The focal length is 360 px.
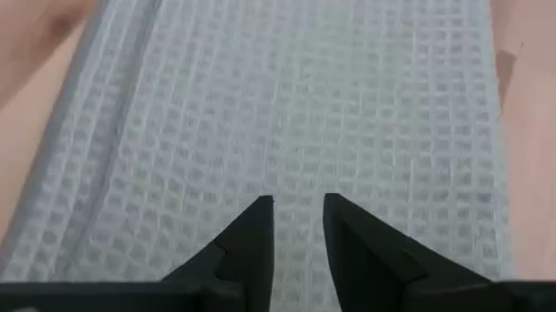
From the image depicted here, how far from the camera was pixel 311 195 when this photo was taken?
144 mm

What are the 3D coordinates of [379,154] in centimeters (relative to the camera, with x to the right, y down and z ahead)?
(4.2, -0.1, 15.2)

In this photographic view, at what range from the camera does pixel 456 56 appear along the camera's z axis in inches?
6.79

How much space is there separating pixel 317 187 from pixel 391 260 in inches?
3.11

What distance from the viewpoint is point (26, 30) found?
158mm

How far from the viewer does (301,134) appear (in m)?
0.152

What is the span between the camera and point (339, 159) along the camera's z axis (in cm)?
15.0

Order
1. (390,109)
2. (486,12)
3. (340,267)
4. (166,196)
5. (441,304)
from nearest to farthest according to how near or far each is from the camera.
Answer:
(441,304)
(340,267)
(166,196)
(390,109)
(486,12)

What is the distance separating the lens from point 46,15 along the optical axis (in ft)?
0.530

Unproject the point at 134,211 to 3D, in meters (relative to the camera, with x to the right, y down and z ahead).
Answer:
(-0.054, 0.021, 0.136)

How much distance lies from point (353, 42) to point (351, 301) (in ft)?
0.406

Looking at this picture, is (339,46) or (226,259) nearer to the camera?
(226,259)

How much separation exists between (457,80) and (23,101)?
0.626 feet

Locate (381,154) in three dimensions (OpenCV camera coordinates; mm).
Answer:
(43, -1, 152)

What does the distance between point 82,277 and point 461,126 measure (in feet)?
0.533

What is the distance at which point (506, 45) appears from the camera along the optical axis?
0.178 m

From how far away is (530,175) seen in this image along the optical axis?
15.5 cm

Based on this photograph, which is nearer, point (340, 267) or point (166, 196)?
point (340, 267)

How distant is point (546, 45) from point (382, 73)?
0.283ft

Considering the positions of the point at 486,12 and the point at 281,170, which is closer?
the point at 281,170

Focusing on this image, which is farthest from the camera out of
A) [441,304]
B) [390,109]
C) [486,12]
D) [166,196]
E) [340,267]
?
[486,12]

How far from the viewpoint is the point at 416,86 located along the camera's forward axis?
6.49 inches
